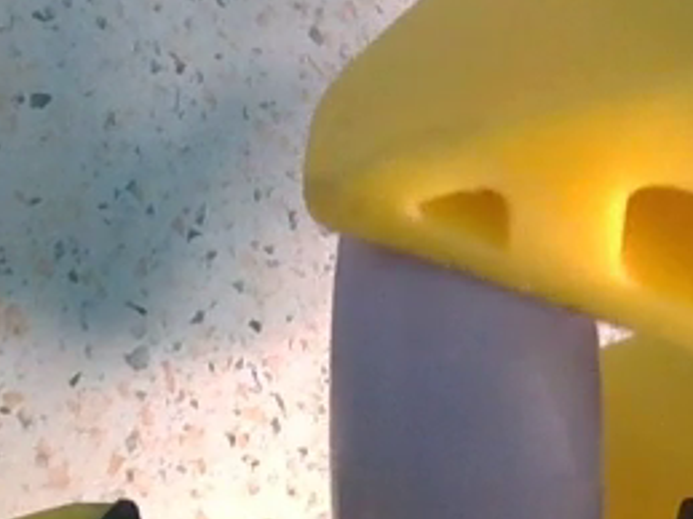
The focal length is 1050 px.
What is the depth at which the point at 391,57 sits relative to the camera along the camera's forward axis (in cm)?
7.8

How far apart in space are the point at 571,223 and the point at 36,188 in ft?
0.320

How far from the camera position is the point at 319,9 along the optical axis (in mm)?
209

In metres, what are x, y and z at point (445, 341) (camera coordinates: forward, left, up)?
(0.070, -0.007, -0.005)

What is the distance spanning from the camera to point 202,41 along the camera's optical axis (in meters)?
0.177

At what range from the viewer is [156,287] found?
159mm

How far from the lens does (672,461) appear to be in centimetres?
11.5

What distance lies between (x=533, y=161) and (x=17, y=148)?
0.098 meters

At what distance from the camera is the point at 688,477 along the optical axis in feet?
0.374

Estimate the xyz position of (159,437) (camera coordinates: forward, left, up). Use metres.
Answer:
(0.155, 0.027, -0.025)

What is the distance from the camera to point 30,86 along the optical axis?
0.145 meters

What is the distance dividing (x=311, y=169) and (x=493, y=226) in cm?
1.6

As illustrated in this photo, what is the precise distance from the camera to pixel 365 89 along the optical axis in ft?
0.255

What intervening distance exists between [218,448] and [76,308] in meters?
0.034

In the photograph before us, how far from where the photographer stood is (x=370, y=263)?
7.5 cm

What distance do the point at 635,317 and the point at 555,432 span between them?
0.010 meters

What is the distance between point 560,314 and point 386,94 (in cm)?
2.0

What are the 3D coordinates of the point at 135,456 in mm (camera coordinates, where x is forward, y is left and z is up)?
(150, 29, -27)
